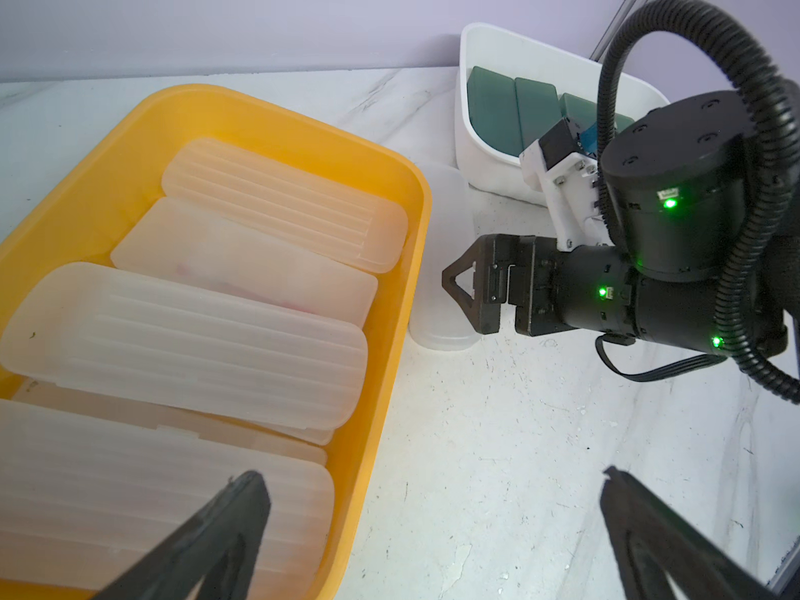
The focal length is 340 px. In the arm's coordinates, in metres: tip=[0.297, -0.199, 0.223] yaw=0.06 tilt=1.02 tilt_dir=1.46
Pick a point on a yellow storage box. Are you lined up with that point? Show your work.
Yellow storage box: at (278, 115)
Where the gripper would land, going straight down: (372, 502)
Offset right in the image ≈ -0.125 m
Offset up in the image ≈ 0.294 m
Image right, in the arm's axes = (cos(yaw), sin(yaw)) = (cos(0.06), sin(0.06)) = (0.998, 0.060)
Image up, in the arm's axes = (-sin(yaw), cos(yaw)) = (-0.060, 0.998)
Move = offset right * image right + offset up * image up = -0.125 * (0.998, 0.060) + 0.294 * (-0.060, 0.998) = (-0.142, 0.286) m
Target = tip + move = (0.297, -0.199) + (-0.142, 0.286) = (0.155, 0.087) m
Distance to move = sqrt((-0.142)^2 + 0.286^2) = 0.319 m
Lined up (within 0.02 m)? 0.319 >= 0.02, so no
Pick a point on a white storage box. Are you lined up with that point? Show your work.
White storage box: at (488, 173)
Where the gripper would land, going straight down: (372, 502)
Offset right in the image ≈ 0.098 m
Offset up in the image ≈ 0.319 m
Image right, in the arm's axes = (cos(yaw), sin(yaw)) = (cos(0.06), sin(0.06)) = (0.998, 0.060)
Image up, in the arm's axes = (-sin(yaw), cos(yaw)) = (-0.060, 0.998)
Move = offset right * image right + offset up * image up = 0.098 * (0.998, 0.060) + 0.319 * (-0.060, 0.998) = (0.079, 0.324) m
Target = tip + move = (0.297, -0.199) + (0.079, 0.324) = (0.376, 0.125) m
Distance to move = sqrt(0.079^2 + 0.324^2) = 0.333 m
Lined up (within 0.02 m)? 0.333 >= 0.02, so no
